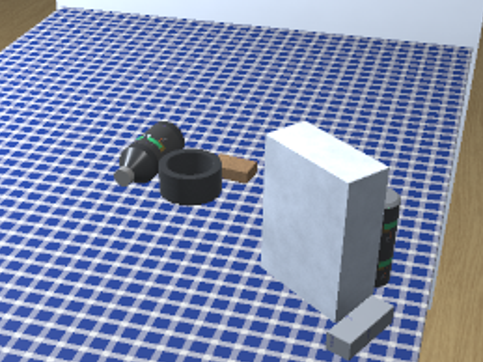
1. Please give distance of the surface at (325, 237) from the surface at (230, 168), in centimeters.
37.8 cm.
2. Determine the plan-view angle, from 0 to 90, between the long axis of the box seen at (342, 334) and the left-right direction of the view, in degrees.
50 degrees.
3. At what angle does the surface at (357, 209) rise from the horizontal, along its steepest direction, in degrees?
90 degrees.
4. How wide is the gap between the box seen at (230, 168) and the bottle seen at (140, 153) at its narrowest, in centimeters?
6.2 cm.
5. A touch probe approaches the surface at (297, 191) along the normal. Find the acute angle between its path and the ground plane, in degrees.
0 degrees.
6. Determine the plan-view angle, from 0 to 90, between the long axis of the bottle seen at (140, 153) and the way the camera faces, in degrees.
24 degrees.
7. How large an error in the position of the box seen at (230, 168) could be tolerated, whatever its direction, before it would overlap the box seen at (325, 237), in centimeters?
20.7 cm.
